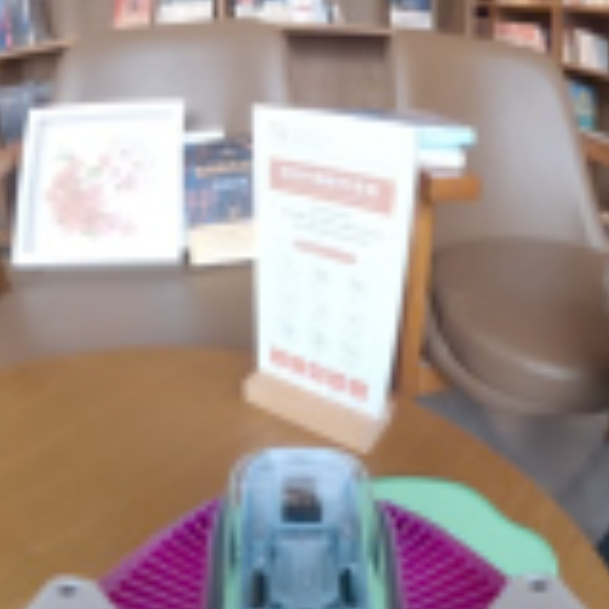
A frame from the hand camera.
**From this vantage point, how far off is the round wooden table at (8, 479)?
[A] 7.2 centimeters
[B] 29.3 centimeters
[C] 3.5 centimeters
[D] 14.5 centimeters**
B

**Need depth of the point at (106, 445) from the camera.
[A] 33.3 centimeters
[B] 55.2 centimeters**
A

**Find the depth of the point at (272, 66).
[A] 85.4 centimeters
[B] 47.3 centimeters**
A

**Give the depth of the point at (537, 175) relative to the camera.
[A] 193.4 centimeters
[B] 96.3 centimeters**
B

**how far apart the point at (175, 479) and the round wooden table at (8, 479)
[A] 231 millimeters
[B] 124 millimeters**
B

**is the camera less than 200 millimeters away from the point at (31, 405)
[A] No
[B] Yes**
A

